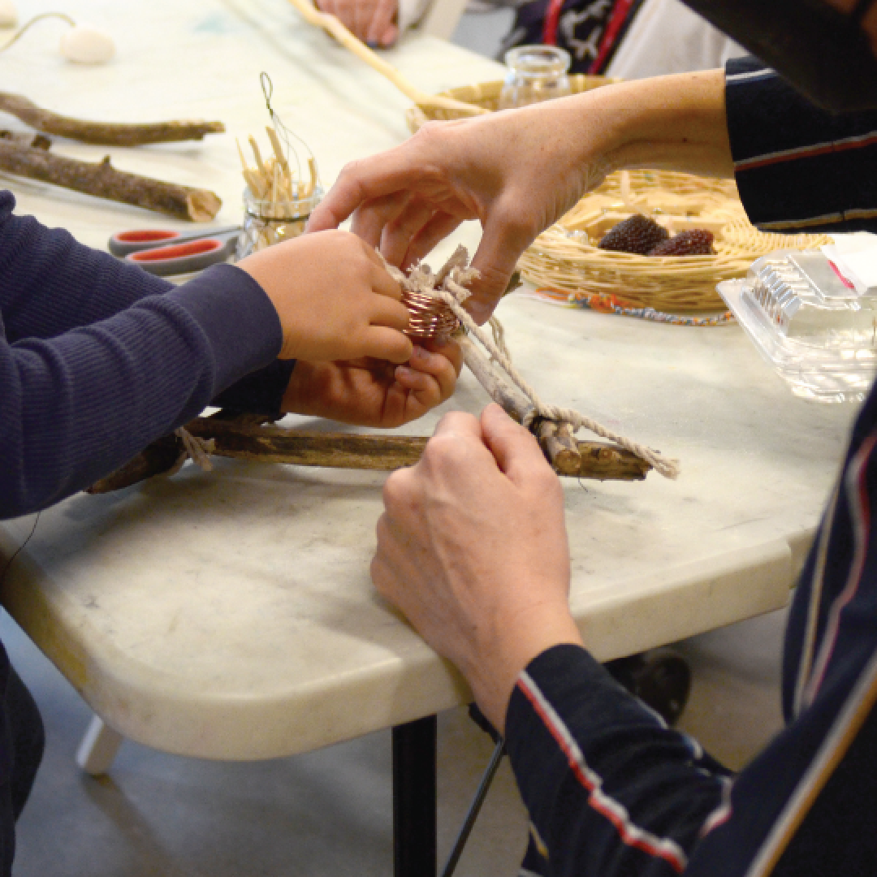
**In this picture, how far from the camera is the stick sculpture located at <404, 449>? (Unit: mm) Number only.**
785

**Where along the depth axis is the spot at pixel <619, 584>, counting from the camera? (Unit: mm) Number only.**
714

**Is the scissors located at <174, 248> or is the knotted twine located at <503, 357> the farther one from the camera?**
scissors

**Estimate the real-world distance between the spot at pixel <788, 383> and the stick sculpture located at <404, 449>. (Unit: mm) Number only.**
244

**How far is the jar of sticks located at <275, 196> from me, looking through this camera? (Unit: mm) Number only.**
1011

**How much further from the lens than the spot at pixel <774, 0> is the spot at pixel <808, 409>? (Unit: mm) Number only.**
284

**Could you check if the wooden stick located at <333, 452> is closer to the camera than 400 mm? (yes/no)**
No.

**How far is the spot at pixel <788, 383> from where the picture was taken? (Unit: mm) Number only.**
877

